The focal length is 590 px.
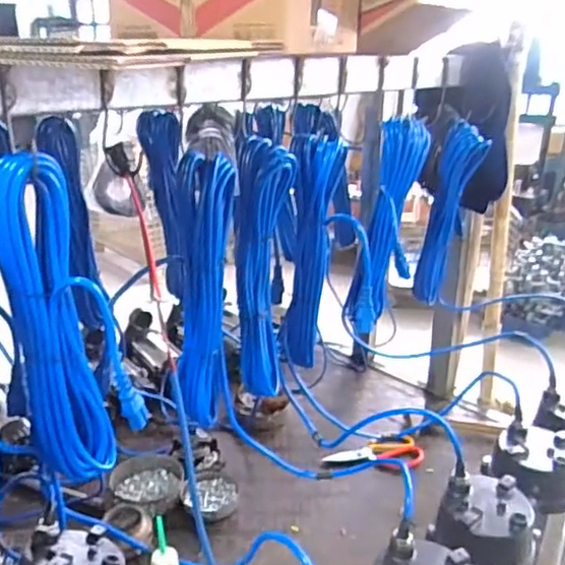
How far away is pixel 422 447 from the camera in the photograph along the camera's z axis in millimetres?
1241

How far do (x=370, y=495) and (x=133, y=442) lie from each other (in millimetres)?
496

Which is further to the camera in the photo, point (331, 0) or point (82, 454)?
point (331, 0)

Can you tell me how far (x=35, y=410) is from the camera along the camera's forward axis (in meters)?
0.62

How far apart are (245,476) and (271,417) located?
0.585 ft

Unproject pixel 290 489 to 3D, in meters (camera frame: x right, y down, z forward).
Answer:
(0.014, 0.391, 1.119)

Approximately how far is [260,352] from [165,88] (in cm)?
36.2

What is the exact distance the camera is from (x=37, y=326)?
0.58 meters

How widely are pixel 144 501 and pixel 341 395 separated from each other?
1.772 ft

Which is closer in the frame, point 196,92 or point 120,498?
point 196,92

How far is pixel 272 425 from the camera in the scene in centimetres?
129.9

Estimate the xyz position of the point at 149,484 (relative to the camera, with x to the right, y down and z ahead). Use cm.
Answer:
(-25.0, 38.0, 111.6)

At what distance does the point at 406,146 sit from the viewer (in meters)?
0.92

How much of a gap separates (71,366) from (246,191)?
294mm

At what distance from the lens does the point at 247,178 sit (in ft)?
2.44

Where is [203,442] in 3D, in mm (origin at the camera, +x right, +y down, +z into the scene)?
(-162, 328, 1216)

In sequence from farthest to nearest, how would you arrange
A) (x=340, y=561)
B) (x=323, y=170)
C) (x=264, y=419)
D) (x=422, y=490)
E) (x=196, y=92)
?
1. (x=264, y=419)
2. (x=422, y=490)
3. (x=340, y=561)
4. (x=323, y=170)
5. (x=196, y=92)

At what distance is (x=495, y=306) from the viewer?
131.0 cm

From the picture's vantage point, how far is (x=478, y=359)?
1.37 meters

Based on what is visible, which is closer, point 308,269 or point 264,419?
point 308,269

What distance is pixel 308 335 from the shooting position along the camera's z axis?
896 millimetres

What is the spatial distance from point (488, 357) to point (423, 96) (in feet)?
2.04

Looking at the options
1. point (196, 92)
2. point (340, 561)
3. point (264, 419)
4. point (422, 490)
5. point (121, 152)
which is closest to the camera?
point (121, 152)
